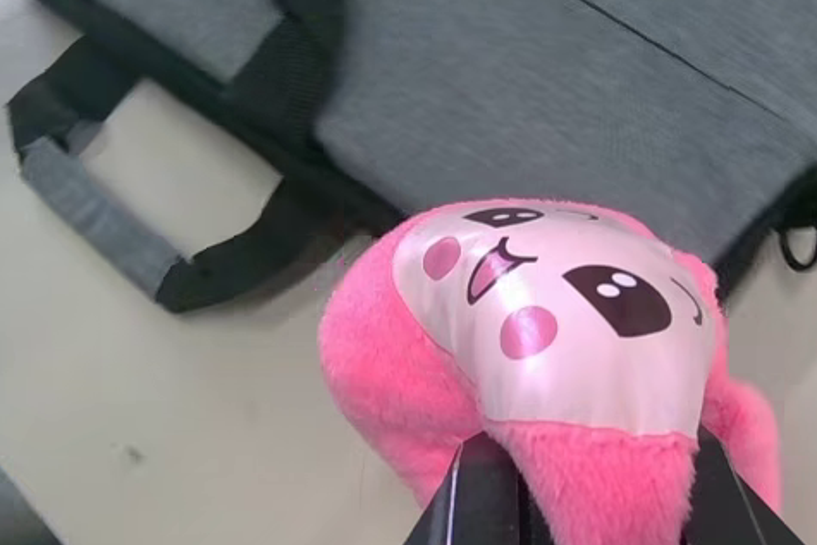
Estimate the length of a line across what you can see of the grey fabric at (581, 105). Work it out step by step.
Real span ≈ 13.2 cm
Opposite edges: (345, 67), (810, 142)
Span in pixels = √((810 - 345)² + (142 - 67)²) = 471 px
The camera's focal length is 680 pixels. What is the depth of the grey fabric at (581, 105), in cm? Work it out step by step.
Distance = focal length × real span / span in pixels = 680 × 13.2 / 471 = 19.1 cm
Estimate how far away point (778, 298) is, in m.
0.180
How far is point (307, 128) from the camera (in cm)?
19.8
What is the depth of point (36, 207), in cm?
24.3
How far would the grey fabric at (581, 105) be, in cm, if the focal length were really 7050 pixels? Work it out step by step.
Distance = focal length × real span / span in pixels = 7050 × 13.2 / 471 = 197.6 cm
